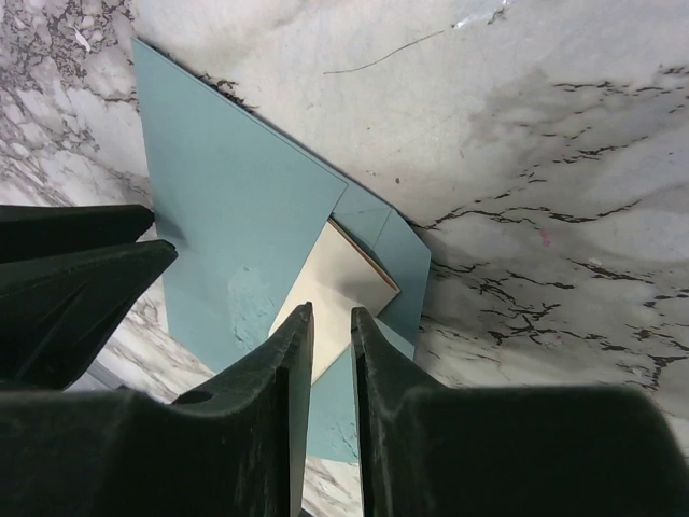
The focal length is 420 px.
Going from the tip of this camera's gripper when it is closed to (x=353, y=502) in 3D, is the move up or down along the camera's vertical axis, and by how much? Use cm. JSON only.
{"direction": "down", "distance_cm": 15.3}

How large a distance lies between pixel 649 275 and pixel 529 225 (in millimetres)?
28

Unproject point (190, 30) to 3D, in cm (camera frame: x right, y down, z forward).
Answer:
(-5.0, -7.3, 13.2)

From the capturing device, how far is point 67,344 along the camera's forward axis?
186mm

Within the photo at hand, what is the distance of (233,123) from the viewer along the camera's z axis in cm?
14.5

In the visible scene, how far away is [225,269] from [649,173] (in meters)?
0.175

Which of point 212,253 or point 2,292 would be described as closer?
point 2,292

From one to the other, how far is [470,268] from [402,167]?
3.6 centimetres

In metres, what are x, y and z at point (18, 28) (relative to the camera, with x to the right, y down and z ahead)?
(-0.151, -0.107, 0.192)

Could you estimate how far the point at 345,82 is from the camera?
11.2 centimetres

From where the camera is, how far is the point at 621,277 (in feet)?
0.324

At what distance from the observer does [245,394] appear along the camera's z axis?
7.5cm

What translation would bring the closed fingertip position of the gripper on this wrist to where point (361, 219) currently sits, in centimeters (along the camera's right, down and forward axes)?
(1.0, -3.3, -1.3)

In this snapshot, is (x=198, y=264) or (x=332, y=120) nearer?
(x=332, y=120)

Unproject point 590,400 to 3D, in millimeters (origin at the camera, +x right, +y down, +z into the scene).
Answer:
(19, 11, 33)

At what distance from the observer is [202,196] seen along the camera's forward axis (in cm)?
18.3

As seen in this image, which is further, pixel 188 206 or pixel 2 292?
pixel 188 206

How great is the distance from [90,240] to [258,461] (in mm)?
175

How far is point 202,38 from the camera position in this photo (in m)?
0.131

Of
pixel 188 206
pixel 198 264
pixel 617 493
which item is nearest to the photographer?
pixel 617 493

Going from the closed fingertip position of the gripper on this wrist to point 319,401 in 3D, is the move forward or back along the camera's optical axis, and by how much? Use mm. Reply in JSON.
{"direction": "forward", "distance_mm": 74}

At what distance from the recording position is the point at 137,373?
475 mm

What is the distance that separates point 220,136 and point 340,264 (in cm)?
6.4

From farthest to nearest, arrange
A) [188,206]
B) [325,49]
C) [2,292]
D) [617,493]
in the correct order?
[188,206] → [2,292] → [325,49] → [617,493]

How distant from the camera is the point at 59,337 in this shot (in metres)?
0.182

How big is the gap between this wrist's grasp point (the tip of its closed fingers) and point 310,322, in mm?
11

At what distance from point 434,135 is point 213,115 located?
84 mm
